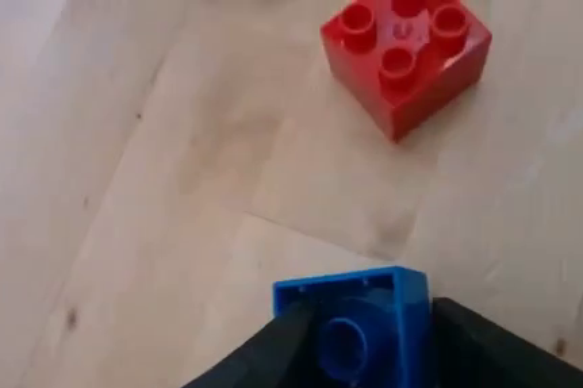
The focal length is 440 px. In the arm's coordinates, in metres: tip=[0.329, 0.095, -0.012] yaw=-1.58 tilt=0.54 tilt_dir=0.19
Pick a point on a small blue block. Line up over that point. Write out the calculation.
Small blue block: at (356, 344)
Where the gripper would land: (374, 324)
Gap right in the picture ≈ -0.003 m
Gap up in the picture ≈ -0.005 m
Picture right, in the arm's axes = (cos(yaw), sin(yaw)) = (cos(-1.58), sin(-1.58)) = (-0.009, -1.000)
Picture up, in the arm's axes = (-sin(yaw), cos(yaw)) = (1.000, -0.009)
Move = gap right × picture right + gap up × picture up = -0.003 × (-0.009, -1.000) + (-0.005) × (1.000, -0.009) = (-0.005, 0.003) m
Target = tip + move = (0.329, 0.095) + (-0.005, 0.003) = (0.324, 0.098) m
Length of the move = √((-0.005)² + 0.003²) = 0.006 m
Lined up to begin with (within 0.02 m)? 0.006 < 0.02, so yes
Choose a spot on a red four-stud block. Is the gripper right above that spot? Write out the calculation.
Red four-stud block: at (405, 56)
Where the gripper would land: (374, 324)
Gap right in the picture ≈ 0.008 m
Gap up in the picture ≈ 0.056 m
Picture right, in the arm's axes = (cos(yaw), sin(yaw)) = (cos(-1.58), sin(-1.58)) = (-0.009, -1.000)
Picture up, in the arm's axes = (-sin(yaw), cos(yaw)) = (1.000, -0.009)
Move = gap right × picture right + gap up × picture up = 0.008 × (-0.009, -1.000) + 0.056 × (1.000, -0.009) = (0.056, -0.009) m
Target = tip + move = (0.329, 0.095) + (0.056, -0.009) = (0.385, 0.086) m
Length of the move = √(0.056² + (-0.009)²) = 0.057 m
Lined up (within 0.02 m)? 0.057 ≥ 0.02, so no
